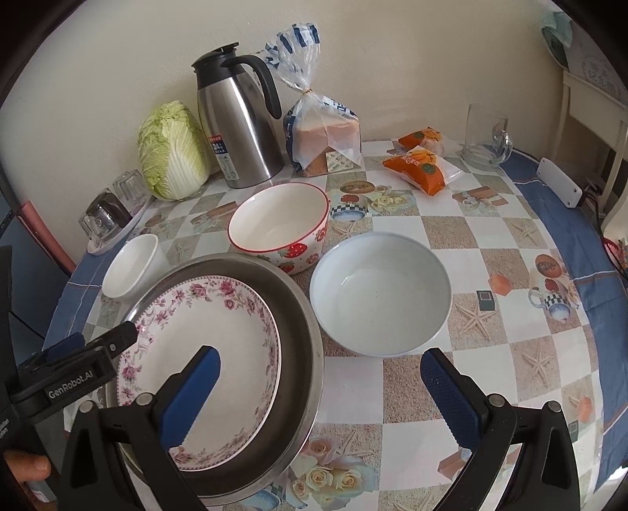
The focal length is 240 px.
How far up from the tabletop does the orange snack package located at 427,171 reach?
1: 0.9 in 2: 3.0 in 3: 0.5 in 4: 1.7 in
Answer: 4
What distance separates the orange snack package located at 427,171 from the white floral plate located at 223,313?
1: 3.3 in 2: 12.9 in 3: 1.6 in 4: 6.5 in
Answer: 2
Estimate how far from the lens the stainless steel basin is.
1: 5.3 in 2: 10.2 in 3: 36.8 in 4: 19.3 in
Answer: 1
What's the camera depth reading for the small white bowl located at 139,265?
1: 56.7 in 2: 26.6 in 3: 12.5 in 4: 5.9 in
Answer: 3
